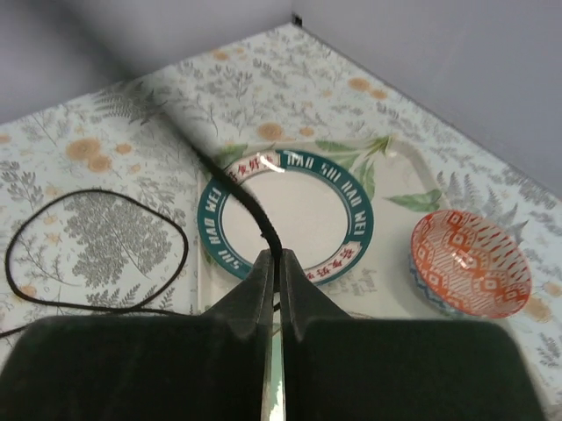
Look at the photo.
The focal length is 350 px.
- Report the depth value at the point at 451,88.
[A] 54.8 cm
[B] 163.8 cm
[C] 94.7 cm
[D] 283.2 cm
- A
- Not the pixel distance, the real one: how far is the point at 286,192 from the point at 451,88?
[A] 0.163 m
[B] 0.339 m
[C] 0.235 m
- B
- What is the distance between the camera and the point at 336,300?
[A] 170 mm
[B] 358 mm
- B
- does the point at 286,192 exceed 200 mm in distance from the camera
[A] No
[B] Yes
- B
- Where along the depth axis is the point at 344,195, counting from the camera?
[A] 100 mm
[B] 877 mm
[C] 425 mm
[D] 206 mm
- C
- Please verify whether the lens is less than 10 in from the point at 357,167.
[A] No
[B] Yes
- A
